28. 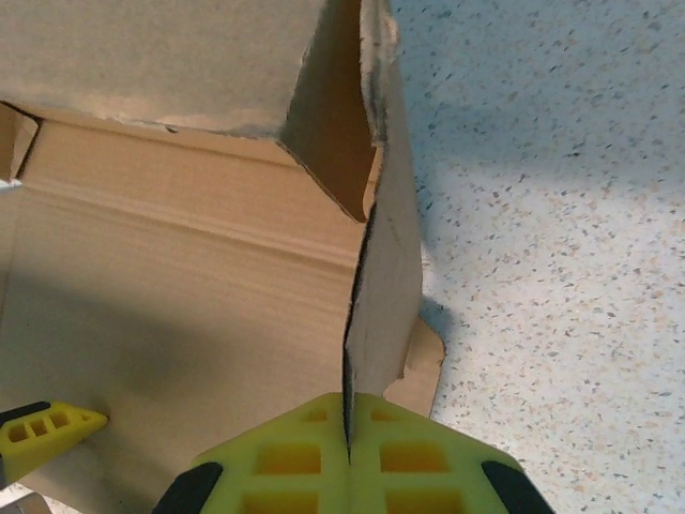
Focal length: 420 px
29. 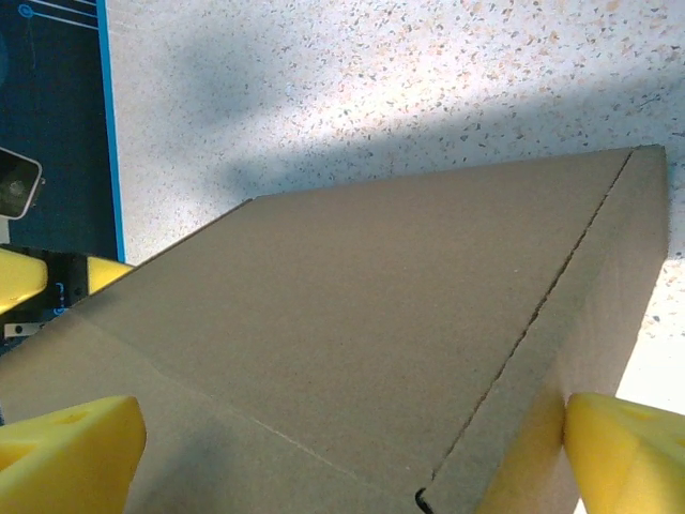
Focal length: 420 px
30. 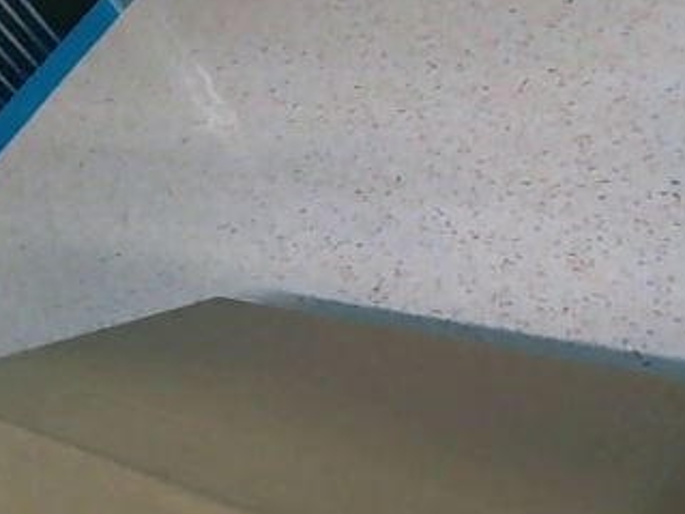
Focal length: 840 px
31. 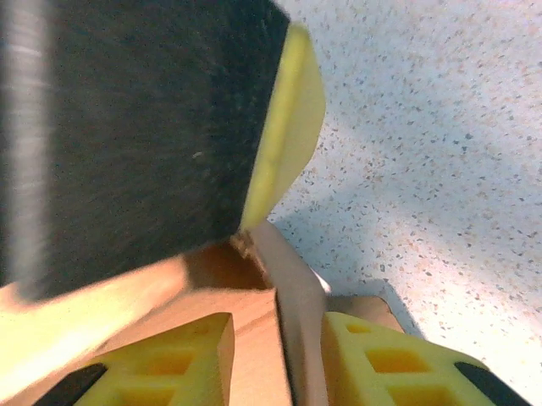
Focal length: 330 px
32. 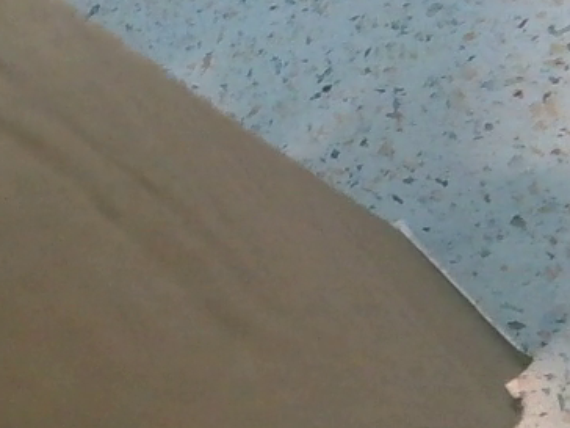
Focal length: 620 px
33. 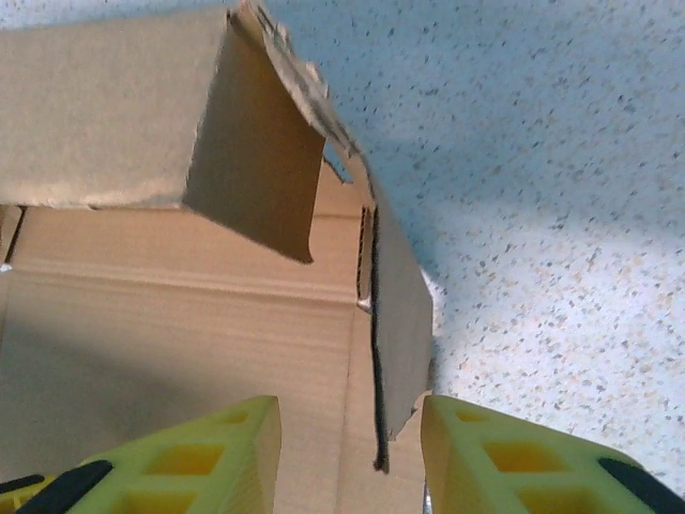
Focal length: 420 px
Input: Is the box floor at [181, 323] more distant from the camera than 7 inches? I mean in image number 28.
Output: yep
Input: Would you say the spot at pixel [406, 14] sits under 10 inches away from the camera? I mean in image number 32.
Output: yep
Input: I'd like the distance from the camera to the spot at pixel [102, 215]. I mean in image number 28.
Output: about 11.2 inches
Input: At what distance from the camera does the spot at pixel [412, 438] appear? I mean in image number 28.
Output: about 2.8 inches
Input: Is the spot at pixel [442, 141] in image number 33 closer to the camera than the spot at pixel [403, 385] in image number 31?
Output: nope
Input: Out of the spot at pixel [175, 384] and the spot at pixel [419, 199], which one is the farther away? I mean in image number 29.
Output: the spot at pixel [419, 199]
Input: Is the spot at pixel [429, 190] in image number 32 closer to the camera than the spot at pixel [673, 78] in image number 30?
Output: yep
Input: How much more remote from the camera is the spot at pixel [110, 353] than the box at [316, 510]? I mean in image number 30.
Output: about 5.4 inches
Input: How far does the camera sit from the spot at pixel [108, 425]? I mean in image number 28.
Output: about 11.2 inches
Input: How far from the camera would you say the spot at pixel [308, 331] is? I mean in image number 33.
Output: about 9.7 inches
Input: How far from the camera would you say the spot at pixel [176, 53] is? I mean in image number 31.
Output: about 1.7 inches
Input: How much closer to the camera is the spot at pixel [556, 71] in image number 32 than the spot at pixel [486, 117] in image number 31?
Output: 2.7 inches
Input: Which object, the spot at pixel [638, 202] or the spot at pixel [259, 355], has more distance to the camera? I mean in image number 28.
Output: the spot at pixel [259, 355]
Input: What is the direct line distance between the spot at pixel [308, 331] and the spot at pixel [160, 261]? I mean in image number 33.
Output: about 4.4 inches
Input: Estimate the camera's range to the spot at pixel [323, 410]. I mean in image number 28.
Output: about 3.2 inches
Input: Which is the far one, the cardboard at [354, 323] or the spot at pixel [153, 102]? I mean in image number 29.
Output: the spot at pixel [153, 102]
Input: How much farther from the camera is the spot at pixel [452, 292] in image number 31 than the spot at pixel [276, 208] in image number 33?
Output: 3.7 inches
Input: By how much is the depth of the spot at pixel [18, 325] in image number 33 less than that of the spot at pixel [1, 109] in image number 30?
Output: 21.6 inches
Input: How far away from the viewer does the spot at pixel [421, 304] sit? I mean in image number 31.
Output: about 8.1 inches
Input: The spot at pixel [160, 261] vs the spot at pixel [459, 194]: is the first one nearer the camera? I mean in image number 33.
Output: nope
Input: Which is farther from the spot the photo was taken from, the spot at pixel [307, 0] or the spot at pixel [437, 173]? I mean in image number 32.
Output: the spot at pixel [307, 0]
